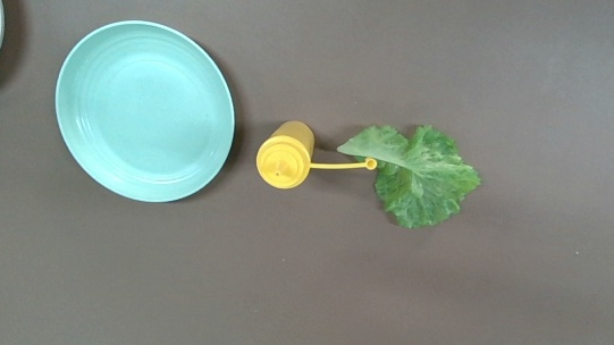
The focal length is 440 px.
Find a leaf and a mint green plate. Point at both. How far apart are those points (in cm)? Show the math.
Leaf: at (422, 184), depth ≈ 51.9 cm
Mint green plate: at (145, 115), depth ≈ 50.7 cm
Offset in the image plane ≈ 33.3 cm
Depth offset = 51.9 - 50.7 = 1.2 cm
Distance = √(offset in the image plane² + depth offset²) = √(33.3² + 1.2²) = 33.3 cm
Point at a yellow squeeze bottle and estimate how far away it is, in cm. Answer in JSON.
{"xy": [284, 163], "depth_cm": 37.7}
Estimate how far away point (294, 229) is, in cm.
55.6
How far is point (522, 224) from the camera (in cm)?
55.4
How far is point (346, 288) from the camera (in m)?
0.58
